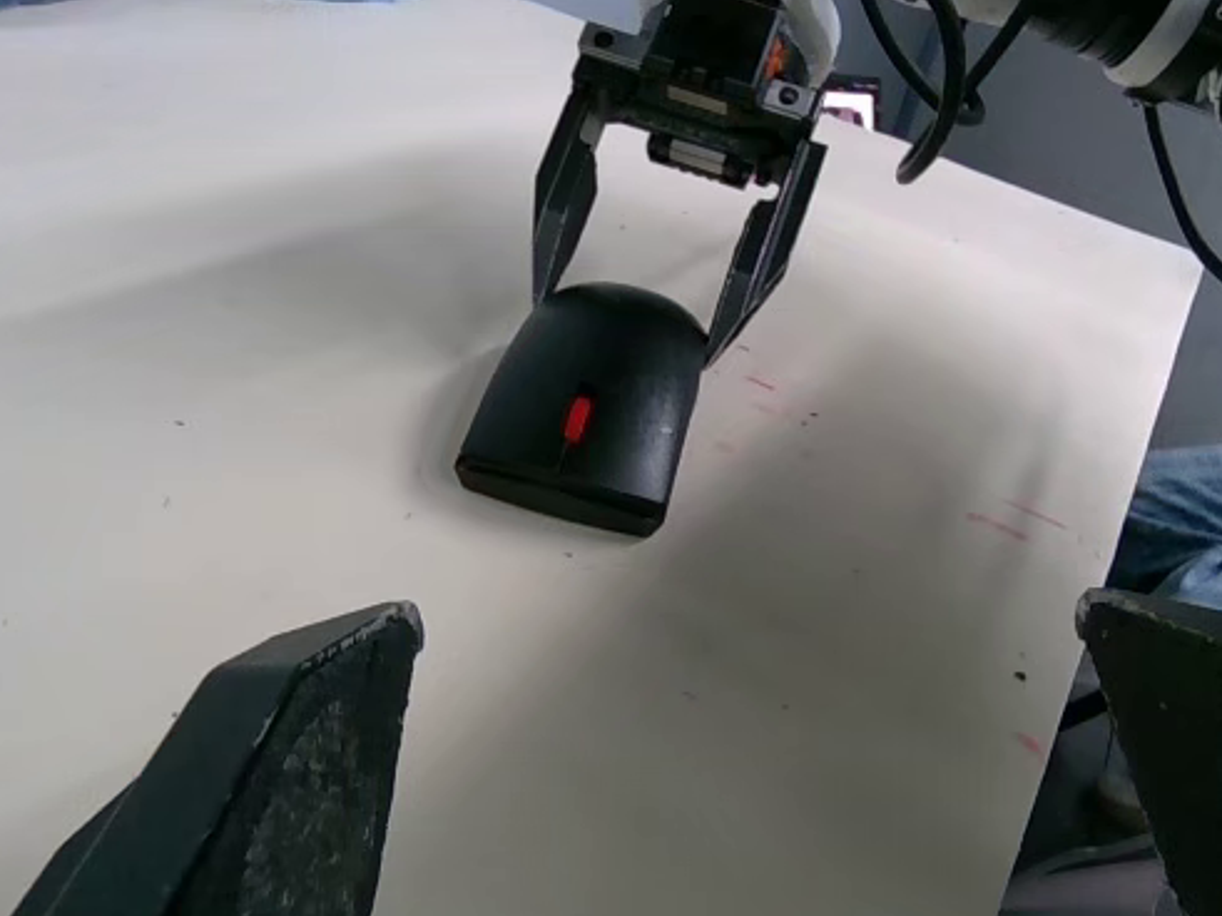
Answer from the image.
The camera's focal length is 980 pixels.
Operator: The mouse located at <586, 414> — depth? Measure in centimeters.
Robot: Roughly 27.3 centimeters
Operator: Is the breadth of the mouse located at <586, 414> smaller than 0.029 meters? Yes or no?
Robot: No
